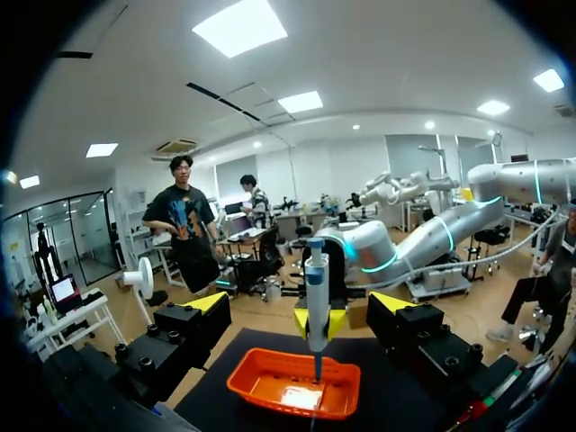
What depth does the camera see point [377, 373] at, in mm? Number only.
368

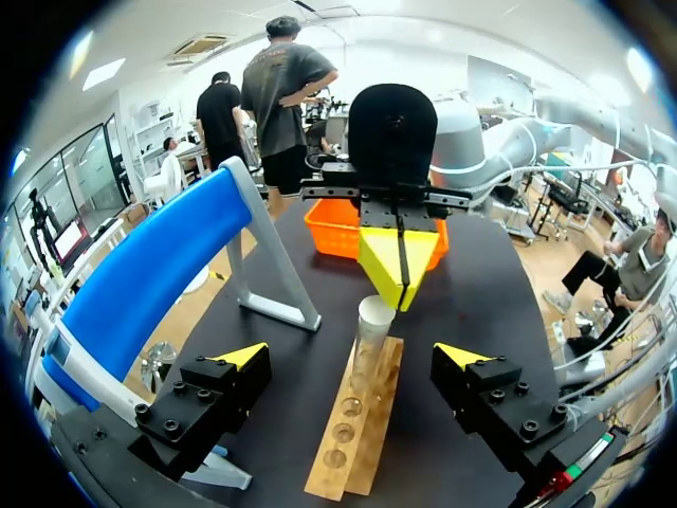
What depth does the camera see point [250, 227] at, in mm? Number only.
246

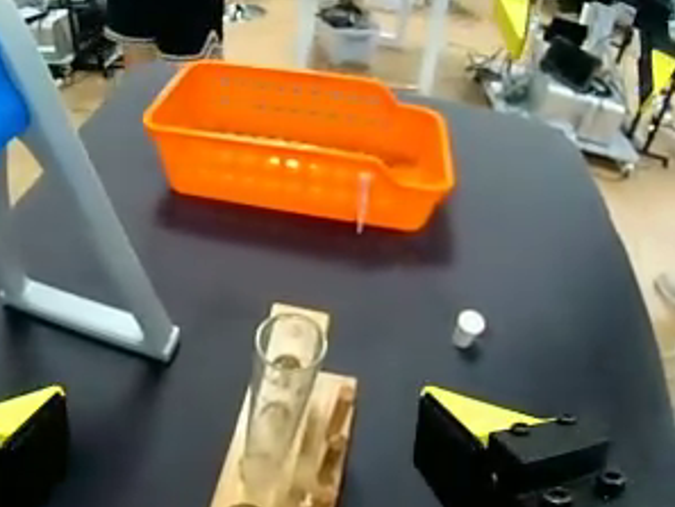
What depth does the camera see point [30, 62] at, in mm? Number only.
191

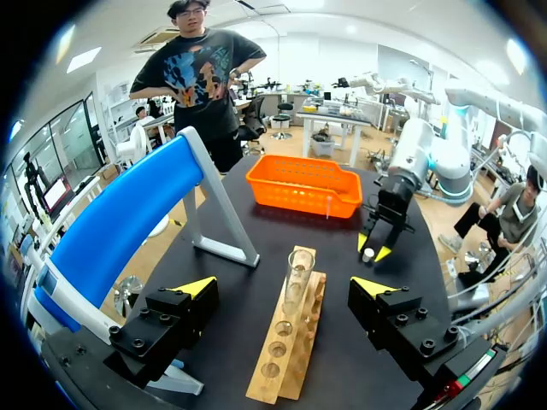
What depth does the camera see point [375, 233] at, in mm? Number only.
420

